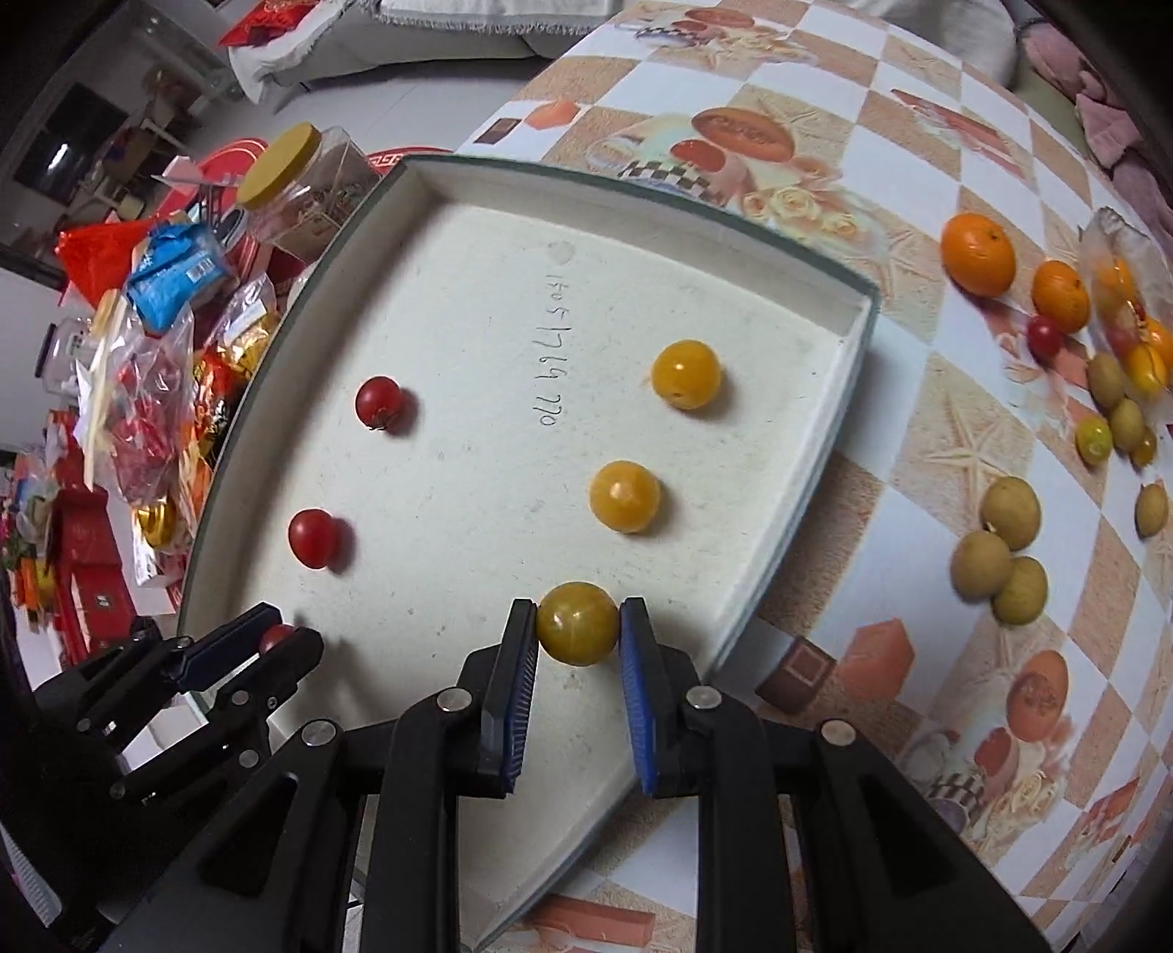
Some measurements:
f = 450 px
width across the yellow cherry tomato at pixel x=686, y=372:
22 millimetres
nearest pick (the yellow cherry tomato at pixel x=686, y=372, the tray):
The yellow cherry tomato
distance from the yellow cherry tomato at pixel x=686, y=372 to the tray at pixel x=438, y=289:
119 millimetres
